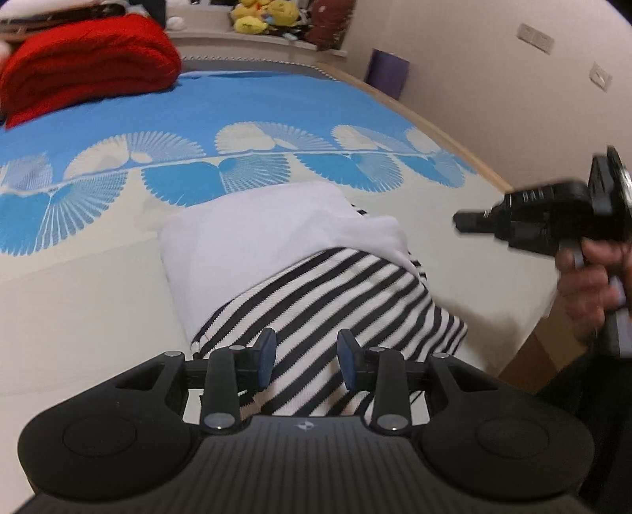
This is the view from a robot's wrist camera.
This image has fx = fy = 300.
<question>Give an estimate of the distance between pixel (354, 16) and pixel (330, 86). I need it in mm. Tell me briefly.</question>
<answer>Approximately 607 mm.</answer>
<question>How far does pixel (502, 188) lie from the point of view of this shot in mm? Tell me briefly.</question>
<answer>Depth: 805 mm.</answer>
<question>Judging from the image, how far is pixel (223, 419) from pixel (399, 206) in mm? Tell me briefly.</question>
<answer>Estimated: 518 mm.</answer>
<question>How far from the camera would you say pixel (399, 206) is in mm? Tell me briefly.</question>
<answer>Close to 523 mm.</answer>
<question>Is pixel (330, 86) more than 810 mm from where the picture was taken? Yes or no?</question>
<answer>Yes</answer>
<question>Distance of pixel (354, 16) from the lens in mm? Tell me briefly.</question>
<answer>Maybe 1138 mm.</answer>
